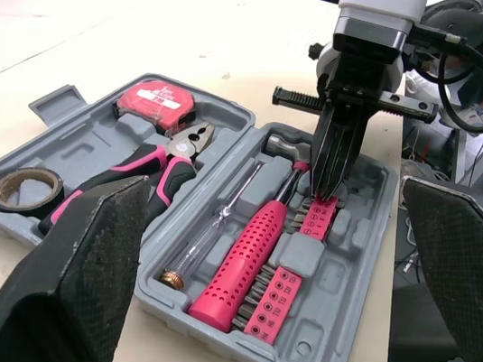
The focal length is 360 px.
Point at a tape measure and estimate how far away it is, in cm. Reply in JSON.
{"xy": [159, 97], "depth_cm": 32.5}
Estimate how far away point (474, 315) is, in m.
0.068
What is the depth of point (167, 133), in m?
0.307
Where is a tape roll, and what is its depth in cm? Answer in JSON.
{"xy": [25, 189], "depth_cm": 23.7}
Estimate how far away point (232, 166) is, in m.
0.281
